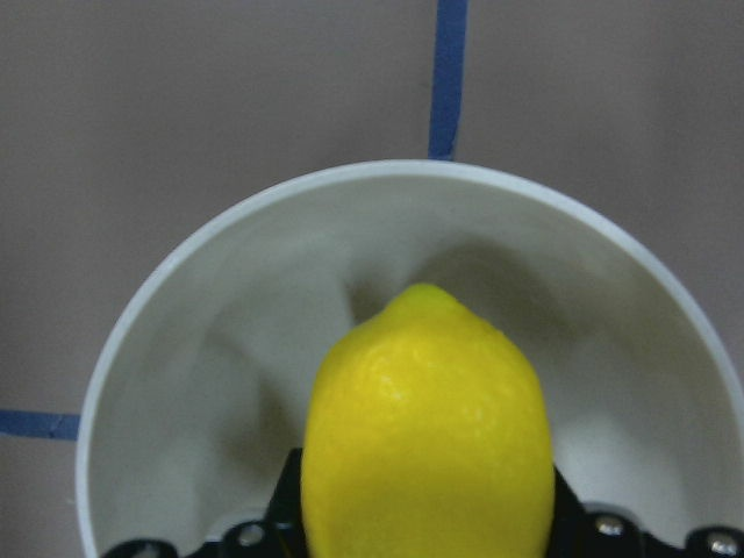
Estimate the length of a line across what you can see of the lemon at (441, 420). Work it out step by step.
Physical span ≈ 5.6 cm
Opposite edges: (307, 420), (548, 420)
Apparent span = 548 - 307 = 241 px
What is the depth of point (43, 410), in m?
0.201
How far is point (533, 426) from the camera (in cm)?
12.2
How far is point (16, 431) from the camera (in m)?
0.203
